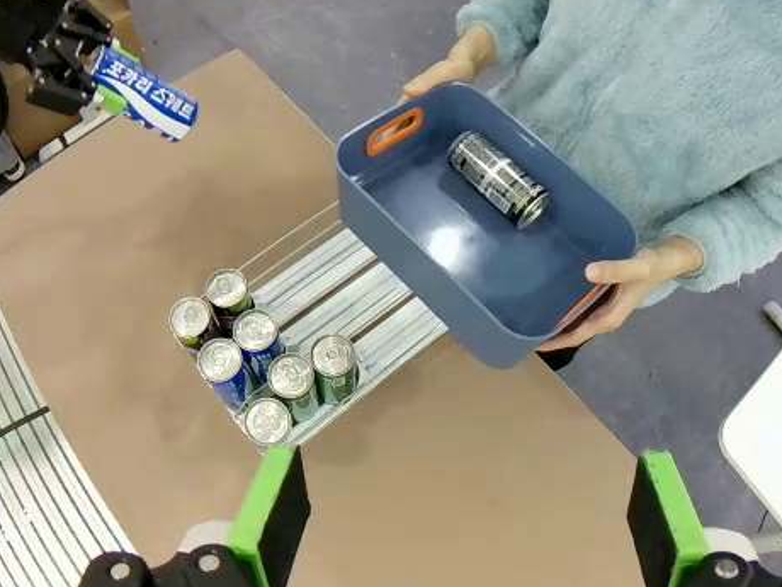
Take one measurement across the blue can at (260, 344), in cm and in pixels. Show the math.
Real size ~ 4.7 cm
Edges: (243, 354), (279, 334)
Size in the image = sqrt((279 - 243)**2 + (354 - 334)**2) = 41 px
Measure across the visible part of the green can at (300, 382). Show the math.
Real size ~ 4.9 cm
Edges: (277, 398), (314, 373)
Size in the image = sqrt((314 - 277)**2 + (398 - 373)**2) = 45 px
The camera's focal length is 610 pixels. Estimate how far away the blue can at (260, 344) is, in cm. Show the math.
Depth = focal length * real size / size in the image = 610 * 4.7 / 41 = 69.9 cm
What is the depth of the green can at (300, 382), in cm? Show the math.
Depth = focal length * real size / size in the image = 610 * 4.9 / 45 = 66.4 cm
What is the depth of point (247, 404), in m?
0.74
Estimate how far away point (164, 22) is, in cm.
216.9
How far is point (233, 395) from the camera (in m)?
0.70
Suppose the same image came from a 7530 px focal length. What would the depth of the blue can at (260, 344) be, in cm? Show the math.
Depth = focal length * real size / size in the image = 7530 * 4.7 / 41 = 863.2 cm
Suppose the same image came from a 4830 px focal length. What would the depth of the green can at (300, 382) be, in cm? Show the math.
Depth = focal length * real size / size in the image = 4830 * 4.9 / 45 = 525.9 cm
